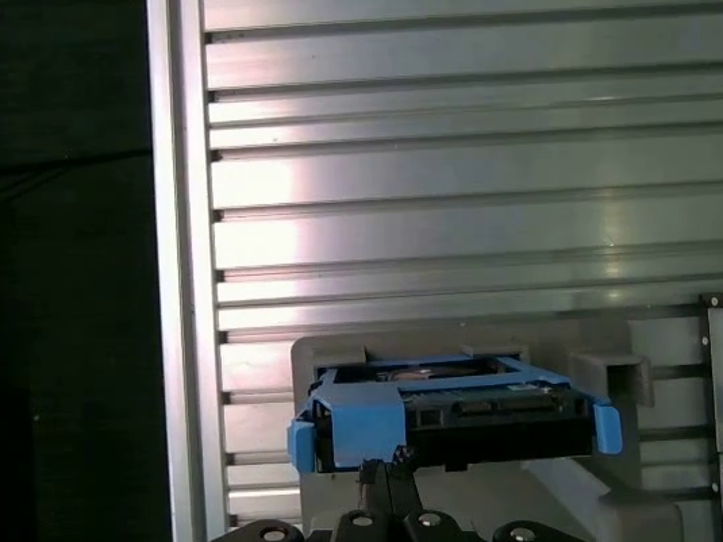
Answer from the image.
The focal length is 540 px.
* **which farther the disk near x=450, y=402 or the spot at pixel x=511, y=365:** spot at pixel x=511, y=365
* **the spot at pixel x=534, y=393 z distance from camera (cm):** 20.3
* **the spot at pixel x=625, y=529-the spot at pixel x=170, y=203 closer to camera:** spot at pixel x=625, y=529
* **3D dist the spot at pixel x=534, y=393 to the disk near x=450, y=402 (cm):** 3.3
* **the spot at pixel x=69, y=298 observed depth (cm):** 114.9
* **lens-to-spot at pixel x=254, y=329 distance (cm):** 34.8
